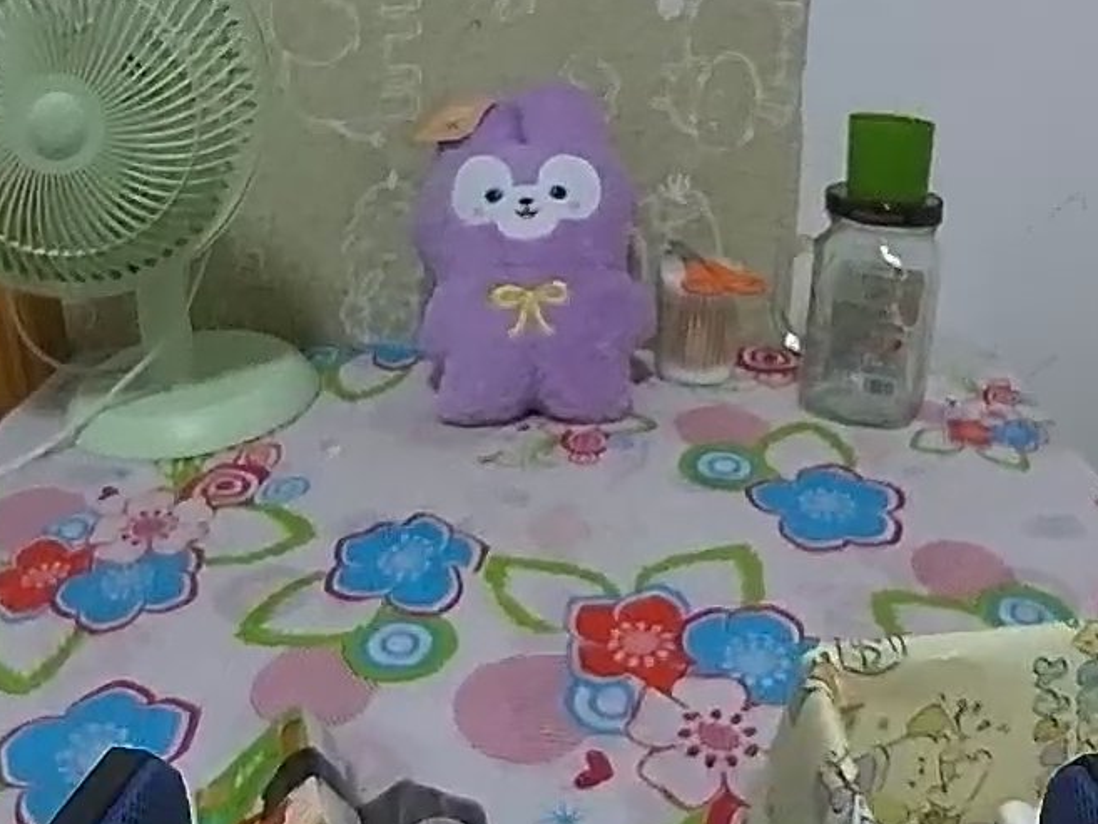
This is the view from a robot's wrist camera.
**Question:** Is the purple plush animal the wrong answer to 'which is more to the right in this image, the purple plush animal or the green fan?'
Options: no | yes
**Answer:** no

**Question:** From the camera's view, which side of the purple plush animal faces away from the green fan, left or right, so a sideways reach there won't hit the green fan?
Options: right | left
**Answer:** right

